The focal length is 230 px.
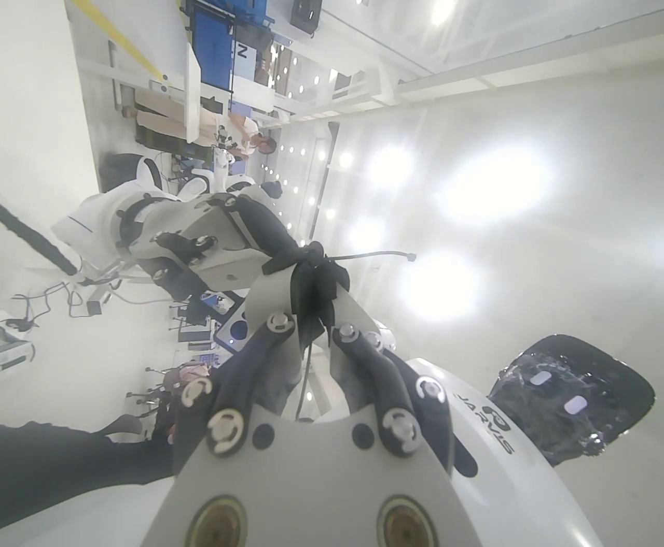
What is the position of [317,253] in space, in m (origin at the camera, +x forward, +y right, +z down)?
(0.129, -0.001, -0.010)

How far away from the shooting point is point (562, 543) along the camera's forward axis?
21.1 centimetres

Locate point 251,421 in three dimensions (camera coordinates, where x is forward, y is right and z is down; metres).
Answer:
(0.064, -0.019, 0.042)

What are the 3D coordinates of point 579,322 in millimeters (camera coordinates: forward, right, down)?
(2883, 3239, 641)

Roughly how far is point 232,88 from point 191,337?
4.990 m

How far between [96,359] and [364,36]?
6.507m

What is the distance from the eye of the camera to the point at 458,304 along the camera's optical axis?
3830mm

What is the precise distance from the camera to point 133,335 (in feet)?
8.628

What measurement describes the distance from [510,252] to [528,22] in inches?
128.54

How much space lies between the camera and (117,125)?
2.060 meters

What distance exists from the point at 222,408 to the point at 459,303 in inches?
175.31

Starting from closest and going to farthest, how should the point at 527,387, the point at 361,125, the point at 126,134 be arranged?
the point at 527,387, the point at 126,134, the point at 361,125

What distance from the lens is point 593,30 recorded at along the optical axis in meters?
2.834

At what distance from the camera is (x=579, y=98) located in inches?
119.70

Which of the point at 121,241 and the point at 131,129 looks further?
the point at 131,129

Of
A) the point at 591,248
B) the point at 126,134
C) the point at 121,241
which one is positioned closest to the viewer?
the point at 121,241

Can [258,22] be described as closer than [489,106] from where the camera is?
No

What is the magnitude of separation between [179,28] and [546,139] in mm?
5809

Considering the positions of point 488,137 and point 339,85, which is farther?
point 339,85

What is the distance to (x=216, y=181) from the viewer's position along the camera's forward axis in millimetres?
2204

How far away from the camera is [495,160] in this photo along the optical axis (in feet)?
11.657

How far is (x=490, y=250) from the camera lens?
3.549m

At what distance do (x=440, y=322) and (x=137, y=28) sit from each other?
212.55 inches
